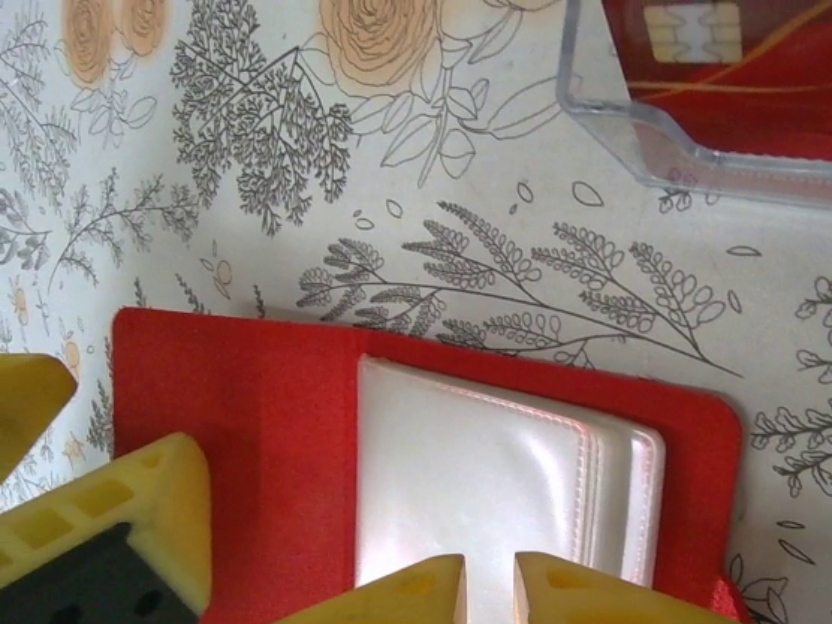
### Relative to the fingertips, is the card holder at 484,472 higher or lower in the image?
Higher

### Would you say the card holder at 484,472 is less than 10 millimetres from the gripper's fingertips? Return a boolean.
False

